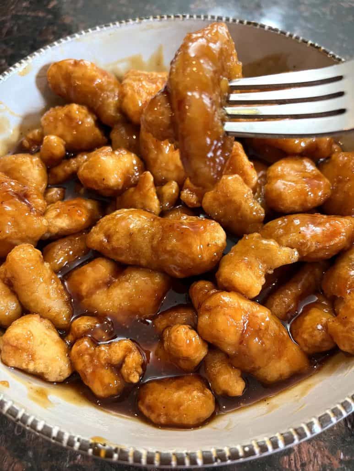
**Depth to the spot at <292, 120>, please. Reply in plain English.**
From the viewpoint of this photo, the spot at <292, 120> is 27.1 centimeters away.

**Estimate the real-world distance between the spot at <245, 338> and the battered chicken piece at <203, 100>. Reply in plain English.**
From the spot at <245, 338> to the battered chicken piece at <203, 100> it is 10.4 centimeters.

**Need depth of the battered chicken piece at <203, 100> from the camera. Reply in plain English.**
From where the picture was taken, the battered chicken piece at <203, 100> is about 25.5 centimeters away.

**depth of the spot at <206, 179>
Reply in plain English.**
Relative to the camera, the spot at <206, 179> sits at a depth of 26.4 centimeters.

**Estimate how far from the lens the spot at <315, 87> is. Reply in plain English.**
The range from the camera to the spot at <315, 87> is 28.0 centimeters.

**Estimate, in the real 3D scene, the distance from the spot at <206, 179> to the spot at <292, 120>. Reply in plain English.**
A straight line from the spot at <206, 179> to the spot at <292, 120> would be 4.6 centimeters long.

